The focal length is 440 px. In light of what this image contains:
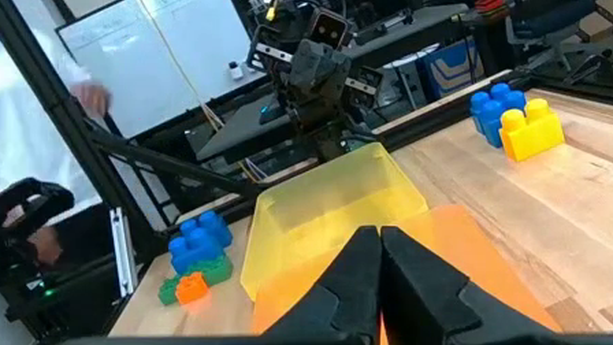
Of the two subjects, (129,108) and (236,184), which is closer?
(236,184)

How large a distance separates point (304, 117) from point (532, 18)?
294.1 cm

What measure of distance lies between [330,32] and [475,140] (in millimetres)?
265

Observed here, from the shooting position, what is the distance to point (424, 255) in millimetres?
86

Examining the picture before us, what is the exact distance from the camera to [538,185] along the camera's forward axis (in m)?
0.46

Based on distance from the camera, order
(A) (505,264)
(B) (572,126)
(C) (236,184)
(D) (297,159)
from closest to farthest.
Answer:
(A) (505,264) → (B) (572,126) → (C) (236,184) → (D) (297,159)

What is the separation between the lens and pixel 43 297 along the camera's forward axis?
847 millimetres

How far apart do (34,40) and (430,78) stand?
2.91m

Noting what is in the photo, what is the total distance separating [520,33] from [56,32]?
3345mm

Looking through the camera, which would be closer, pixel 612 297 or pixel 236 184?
pixel 612 297

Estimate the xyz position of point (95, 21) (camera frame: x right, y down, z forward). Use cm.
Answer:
(-147.6, -106.3, 322.3)

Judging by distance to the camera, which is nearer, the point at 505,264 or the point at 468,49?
the point at 505,264

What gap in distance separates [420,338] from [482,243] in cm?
27.0

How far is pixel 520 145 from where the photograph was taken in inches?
20.28

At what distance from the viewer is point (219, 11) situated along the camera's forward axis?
321.5 cm

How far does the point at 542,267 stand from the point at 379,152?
0.959ft

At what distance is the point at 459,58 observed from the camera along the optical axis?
11.418 feet

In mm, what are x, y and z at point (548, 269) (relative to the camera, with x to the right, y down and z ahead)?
(194, 78, 342)

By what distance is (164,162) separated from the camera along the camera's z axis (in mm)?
756

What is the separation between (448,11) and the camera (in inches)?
43.43

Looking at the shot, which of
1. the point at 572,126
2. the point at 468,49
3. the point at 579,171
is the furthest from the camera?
the point at 468,49

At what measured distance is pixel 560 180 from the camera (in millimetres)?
447

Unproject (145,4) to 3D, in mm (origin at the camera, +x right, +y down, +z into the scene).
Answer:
(-1121, -1178, 3196)
